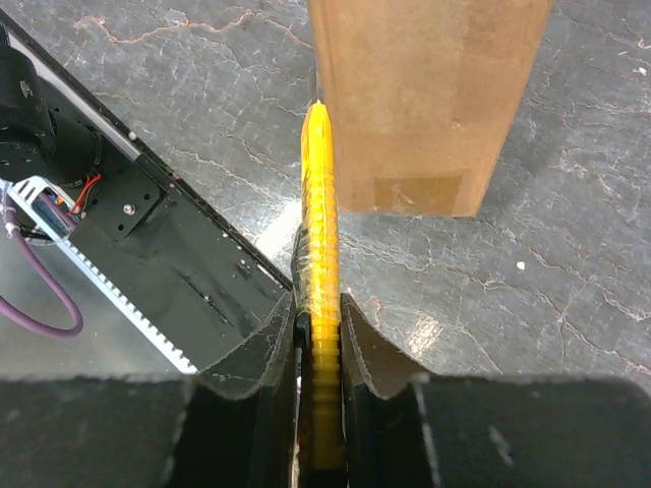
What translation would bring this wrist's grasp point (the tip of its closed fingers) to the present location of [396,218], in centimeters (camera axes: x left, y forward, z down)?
(-6.9, 21.9, -4.5)

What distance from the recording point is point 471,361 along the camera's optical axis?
35.1 centimetres

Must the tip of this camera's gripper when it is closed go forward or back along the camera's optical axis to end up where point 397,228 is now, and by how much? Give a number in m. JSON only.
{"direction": "forward", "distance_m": 0.218}

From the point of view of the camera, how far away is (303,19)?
393mm

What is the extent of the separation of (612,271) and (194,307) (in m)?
0.380

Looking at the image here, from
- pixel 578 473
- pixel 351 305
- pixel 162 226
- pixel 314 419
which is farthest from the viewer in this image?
pixel 162 226

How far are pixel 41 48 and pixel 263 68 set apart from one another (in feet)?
0.833

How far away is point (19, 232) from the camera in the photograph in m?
0.410

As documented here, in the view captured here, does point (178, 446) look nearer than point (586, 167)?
Yes

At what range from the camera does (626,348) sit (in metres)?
0.336

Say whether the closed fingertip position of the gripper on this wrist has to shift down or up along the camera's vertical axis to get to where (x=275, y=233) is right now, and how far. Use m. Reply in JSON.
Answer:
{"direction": "up", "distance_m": 0.032}

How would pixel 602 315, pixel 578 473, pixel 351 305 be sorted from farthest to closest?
1. pixel 602 315
2. pixel 351 305
3. pixel 578 473

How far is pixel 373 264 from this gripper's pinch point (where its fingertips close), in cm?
22.4

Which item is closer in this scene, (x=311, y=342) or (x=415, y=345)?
(x=311, y=342)

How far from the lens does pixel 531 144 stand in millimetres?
358

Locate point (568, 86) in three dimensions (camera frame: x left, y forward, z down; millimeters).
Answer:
(-222, 357, -143)

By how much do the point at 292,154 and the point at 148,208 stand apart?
152 millimetres

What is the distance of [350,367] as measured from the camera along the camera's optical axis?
81mm

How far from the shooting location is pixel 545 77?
1.182 feet

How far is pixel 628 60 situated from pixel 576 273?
0.197 m

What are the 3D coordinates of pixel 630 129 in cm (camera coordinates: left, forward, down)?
(-27.1, 34.8, -10.2)

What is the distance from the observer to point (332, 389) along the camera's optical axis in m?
0.101

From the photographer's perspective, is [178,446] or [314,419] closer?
[178,446]

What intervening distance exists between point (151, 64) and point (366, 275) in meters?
0.311

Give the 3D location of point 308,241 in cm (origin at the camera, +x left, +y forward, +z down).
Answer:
(0.5, 12.0, -0.1)

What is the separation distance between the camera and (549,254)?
1.145 ft

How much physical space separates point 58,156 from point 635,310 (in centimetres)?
51.8
